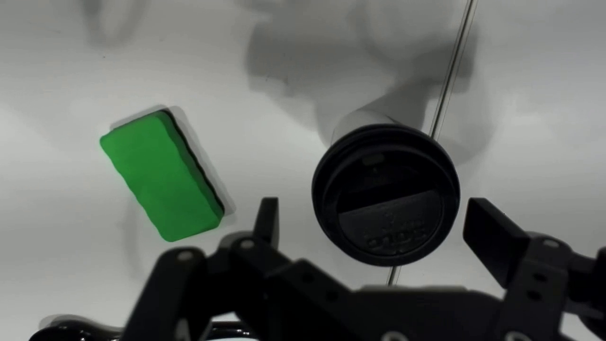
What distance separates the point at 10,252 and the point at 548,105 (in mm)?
489

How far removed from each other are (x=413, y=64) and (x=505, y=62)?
6.6 cm

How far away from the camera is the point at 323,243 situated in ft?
1.05

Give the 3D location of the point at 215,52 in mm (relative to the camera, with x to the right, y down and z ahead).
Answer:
(-65, -87, 252)

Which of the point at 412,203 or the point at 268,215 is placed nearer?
the point at 268,215

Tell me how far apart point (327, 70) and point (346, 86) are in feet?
0.06

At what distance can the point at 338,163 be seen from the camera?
17.3 centimetres

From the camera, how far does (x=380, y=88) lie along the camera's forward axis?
260 mm

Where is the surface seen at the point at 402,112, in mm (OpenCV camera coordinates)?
(74, -46, 267)

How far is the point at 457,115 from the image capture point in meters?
0.27

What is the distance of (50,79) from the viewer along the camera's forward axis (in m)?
0.26

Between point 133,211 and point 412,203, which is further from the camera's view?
point 133,211

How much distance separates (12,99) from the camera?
10.66 inches

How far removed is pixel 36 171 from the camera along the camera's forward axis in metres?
0.30

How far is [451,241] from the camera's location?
316mm

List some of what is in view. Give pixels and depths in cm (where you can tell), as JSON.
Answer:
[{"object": "small pale cup", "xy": [361, 124]}, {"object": "green block", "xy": [163, 177], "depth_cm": 27.3}, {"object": "white table", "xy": [264, 156], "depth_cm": 28.5}, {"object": "black lid", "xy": [385, 223], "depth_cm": 17.9}]

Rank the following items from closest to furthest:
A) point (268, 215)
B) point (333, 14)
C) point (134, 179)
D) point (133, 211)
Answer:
point (268, 215) → point (333, 14) → point (134, 179) → point (133, 211)

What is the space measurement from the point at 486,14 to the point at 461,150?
100 mm
